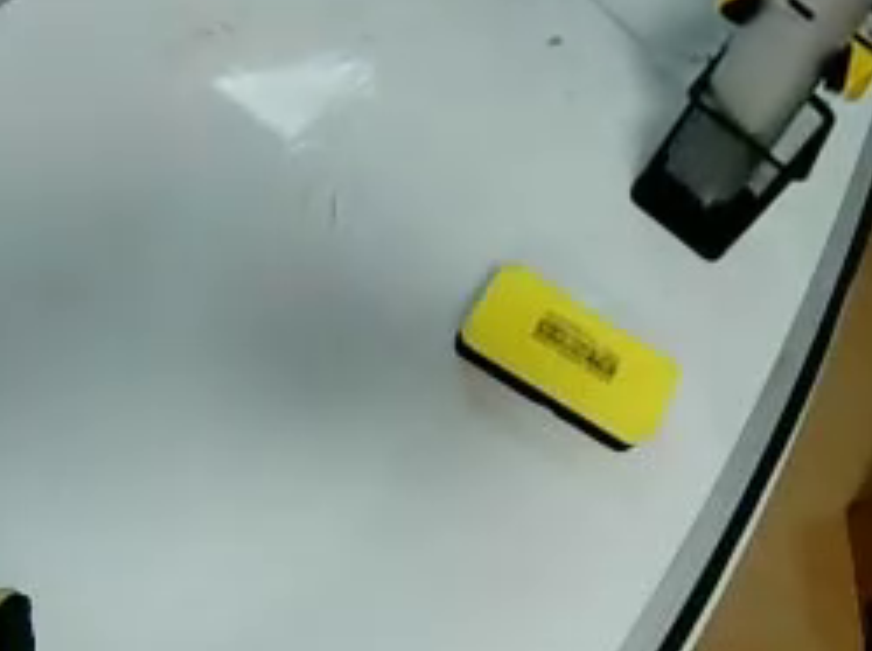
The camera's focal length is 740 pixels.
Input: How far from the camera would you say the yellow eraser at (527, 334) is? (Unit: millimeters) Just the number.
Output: 364
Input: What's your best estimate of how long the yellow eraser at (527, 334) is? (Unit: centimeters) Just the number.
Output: 11.0
